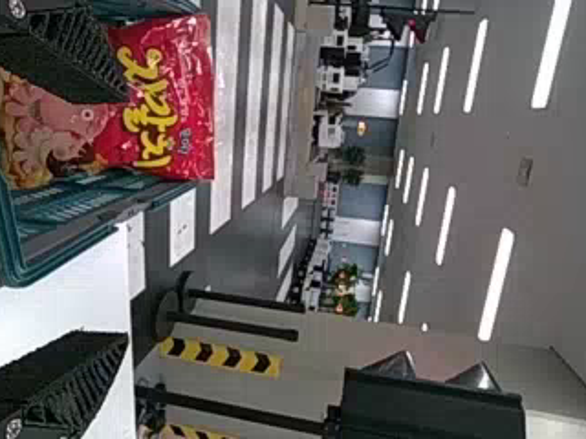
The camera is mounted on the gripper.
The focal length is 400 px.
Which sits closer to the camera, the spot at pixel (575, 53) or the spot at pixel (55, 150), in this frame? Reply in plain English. The spot at pixel (55, 150) is nearer.
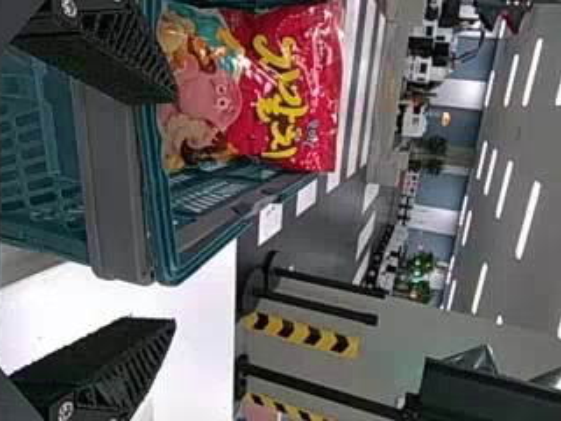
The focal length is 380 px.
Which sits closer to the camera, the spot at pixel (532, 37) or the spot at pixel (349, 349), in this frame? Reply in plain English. The spot at pixel (349, 349) is nearer.
